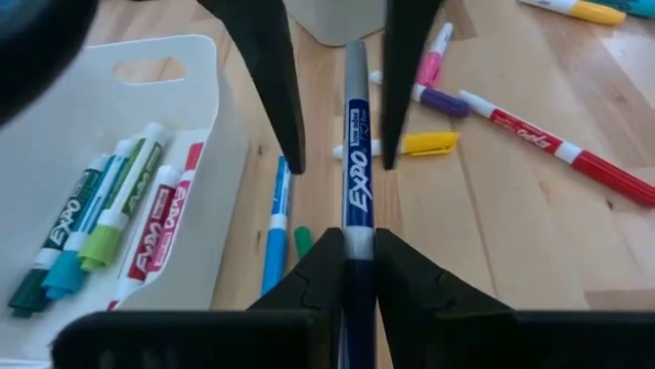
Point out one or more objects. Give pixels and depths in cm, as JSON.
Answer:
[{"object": "marker", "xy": [355, 175], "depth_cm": 11.0}]

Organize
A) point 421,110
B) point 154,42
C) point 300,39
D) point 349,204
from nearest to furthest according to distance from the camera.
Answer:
point 349,204
point 154,42
point 421,110
point 300,39

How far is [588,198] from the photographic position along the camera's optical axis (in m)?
0.20

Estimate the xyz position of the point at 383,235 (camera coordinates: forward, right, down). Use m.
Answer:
(0.100, 0.016, 0.014)

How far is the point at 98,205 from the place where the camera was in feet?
0.77

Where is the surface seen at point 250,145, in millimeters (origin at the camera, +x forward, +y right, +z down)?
(271, -65, -35)

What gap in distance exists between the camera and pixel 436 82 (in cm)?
27.4

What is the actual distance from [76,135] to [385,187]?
0.24 metres

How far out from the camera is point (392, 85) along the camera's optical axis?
0.11m

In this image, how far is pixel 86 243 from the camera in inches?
8.45

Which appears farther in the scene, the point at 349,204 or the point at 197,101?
the point at 197,101

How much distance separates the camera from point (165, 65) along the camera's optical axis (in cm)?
35.7

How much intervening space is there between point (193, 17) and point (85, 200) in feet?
0.91

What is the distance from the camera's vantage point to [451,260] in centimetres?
19.2

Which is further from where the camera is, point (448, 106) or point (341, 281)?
point (448, 106)

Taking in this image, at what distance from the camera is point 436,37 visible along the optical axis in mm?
307

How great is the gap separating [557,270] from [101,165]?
0.32m
